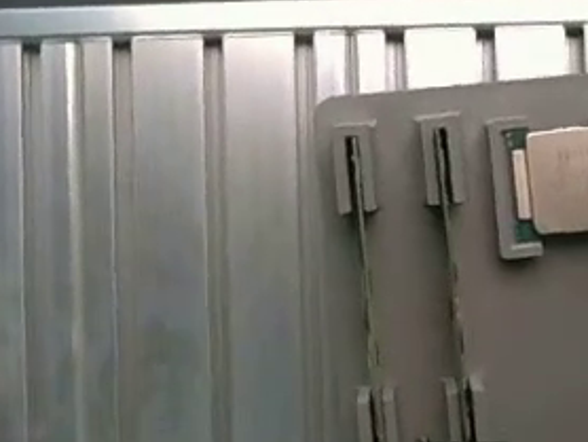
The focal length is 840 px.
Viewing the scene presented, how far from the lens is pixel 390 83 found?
365 millimetres

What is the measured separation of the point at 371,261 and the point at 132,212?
10.8 centimetres

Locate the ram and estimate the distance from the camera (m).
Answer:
(455,309), 0.348 m

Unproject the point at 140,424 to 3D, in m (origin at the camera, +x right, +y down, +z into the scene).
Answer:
(-0.064, 0.087, 0.384)

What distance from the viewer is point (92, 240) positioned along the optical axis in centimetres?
38.4

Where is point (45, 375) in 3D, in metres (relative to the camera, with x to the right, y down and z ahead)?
(-0.106, 0.066, 0.389)

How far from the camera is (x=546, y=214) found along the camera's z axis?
33.4 centimetres

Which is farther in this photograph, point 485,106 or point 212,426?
point 212,426

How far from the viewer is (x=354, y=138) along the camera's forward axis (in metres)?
0.333

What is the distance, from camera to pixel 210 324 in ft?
1.242

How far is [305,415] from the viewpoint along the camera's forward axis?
0.374 m

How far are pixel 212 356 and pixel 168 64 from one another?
0.425 feet

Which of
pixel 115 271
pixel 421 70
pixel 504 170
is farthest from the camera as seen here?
pixel 115 271

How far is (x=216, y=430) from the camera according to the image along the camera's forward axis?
0.380 meters

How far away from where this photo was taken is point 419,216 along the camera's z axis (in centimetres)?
35.3

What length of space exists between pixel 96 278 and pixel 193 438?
0.082 meters

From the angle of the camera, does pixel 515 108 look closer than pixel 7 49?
Yes

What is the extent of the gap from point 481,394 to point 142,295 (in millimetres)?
153
